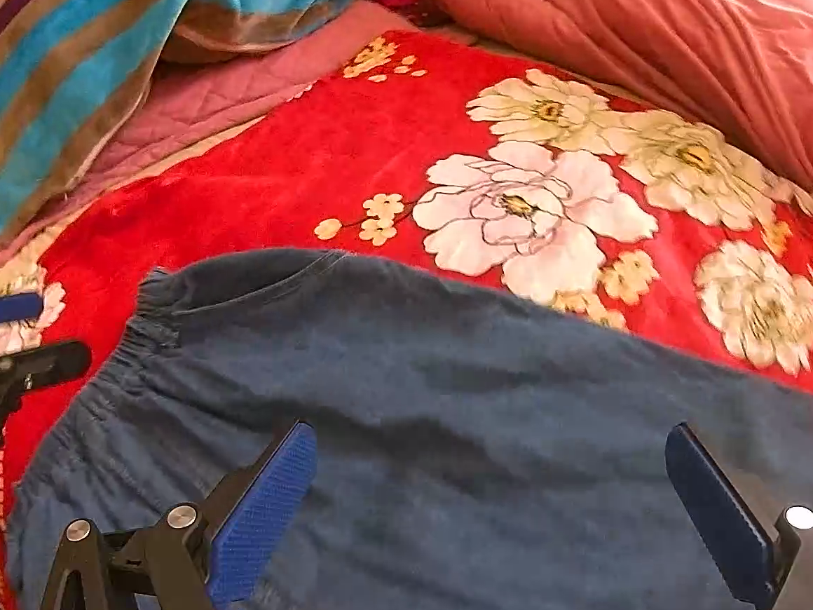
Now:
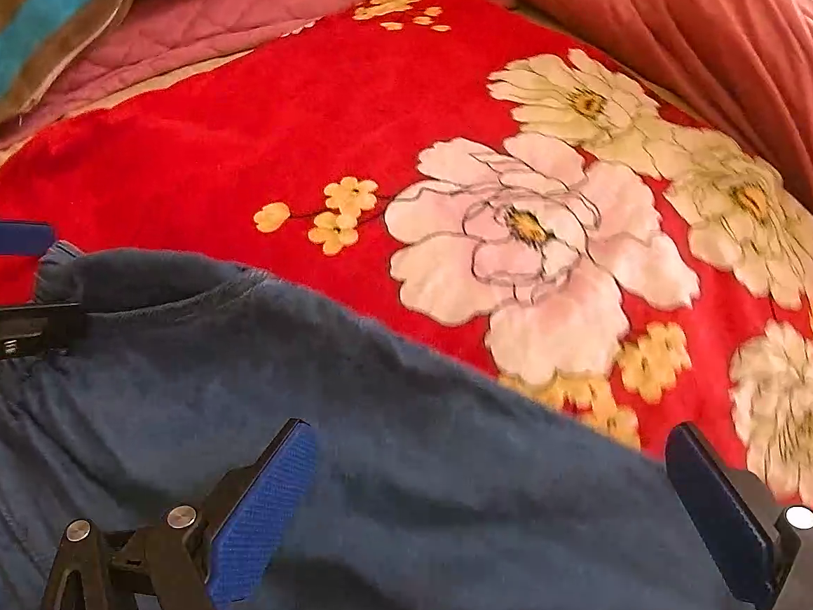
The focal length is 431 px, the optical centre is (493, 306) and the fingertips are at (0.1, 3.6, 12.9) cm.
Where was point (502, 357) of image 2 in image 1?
[516, 289]
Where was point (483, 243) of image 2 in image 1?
[488, 221]
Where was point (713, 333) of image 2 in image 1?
[674, 254]
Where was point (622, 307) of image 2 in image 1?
[598, 246]
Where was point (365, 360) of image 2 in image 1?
[424, 294]
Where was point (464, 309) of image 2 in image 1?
[483, 264]
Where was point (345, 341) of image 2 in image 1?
[409, 284]
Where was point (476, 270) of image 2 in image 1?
[486, 239]
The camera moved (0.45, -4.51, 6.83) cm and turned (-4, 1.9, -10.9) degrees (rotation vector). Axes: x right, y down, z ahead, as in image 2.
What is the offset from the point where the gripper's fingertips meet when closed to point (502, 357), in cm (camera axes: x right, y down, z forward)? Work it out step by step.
Same point in image 1: (516, 289)
Lens distortion: small
Without the rotation = (516, 289) rotated by (4, -1.9, 10.9) degrees = (508, 262)
Parallax in y = 262 - 357 = -95 px
Pixels from centre = 262 - 306 = -44 px
Depth = (focal length × move down - pixels from centre × move ahead) / parallax = (431 × (-4.51) - (-44) × 6.83) / (-95) = (-1943.81 - (-300.52)) / (-95) = -1643.29 / (-95) = 17.3 cm
Right of the camera = (x - centre x) × depth / focal length = (502 - 493) × 17.3 / 431 = 0.4 cm
Down from the camera = (y - centre y) × depth / focal length = (357 - 306) × 17.3 / 431 = 2.0 cm
From the fingertips = (right, down, depth) - fingertips = (0.4, 2.0, 17.3) - (0.1, 3.6, 12.9) = (0.3, -1.6, 4.4) cm
Between the fingers? no
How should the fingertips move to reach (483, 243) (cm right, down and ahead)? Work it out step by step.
Same point in image 1: (488, 221)
Lens distortion: small
Without the rotation = (488, 221) rotated by (4, -1.9, 10.9) degrees = (493, 189)
Parallax in y = 189 - 243 = -54 px
Pixels from centre = 189 - 306 = -117 px
Depth = (focal length × move down - pixels from centre × move ahead) / parallax = (431 × (-4.51) - (-117) × 6.83) / (-54) = (-1943.81 - (-799.11)) / (-54) = -1144.7 / (-54) = 21.2 cm
Right of the camera = (x - centre x) × depth / focal length = (483 - 493) × 21.2 / 431 = -0.5 cm
Down from the camera = (y - centre y) × depth / focal length = (243 - 306) × 21.2 / 431 = -3.1 cm
From the fingertips = (right, down, depth) - fingertips = (-0.5, -3.1, 21.2) - (0.1, 3.6, 12.9) = (-0.6, -6.7, 8.3) cm
Between the fingers? no
